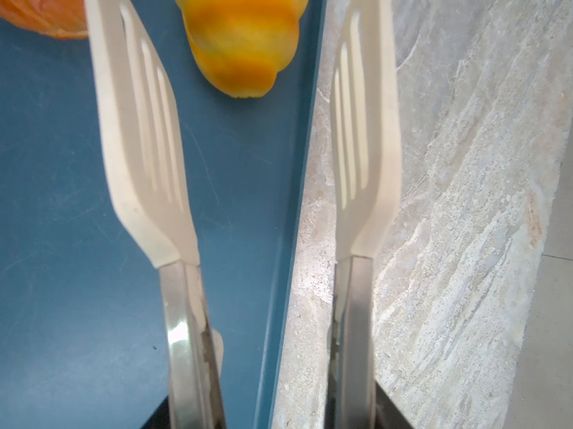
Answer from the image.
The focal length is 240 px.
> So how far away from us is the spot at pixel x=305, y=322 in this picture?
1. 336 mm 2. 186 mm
2
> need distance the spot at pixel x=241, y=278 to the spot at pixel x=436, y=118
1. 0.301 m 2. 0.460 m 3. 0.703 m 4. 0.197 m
4
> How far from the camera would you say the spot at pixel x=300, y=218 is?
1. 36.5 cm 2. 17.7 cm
2
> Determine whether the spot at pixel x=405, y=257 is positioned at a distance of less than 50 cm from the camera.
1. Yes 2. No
1
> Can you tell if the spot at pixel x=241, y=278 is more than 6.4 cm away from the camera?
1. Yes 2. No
1
